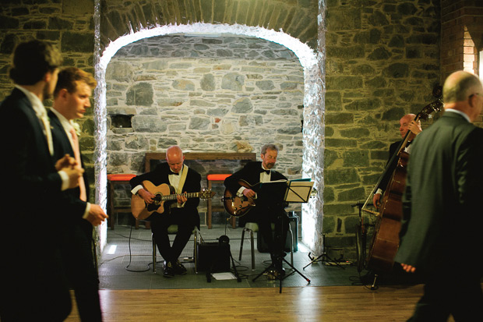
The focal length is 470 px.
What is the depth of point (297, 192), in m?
4.570
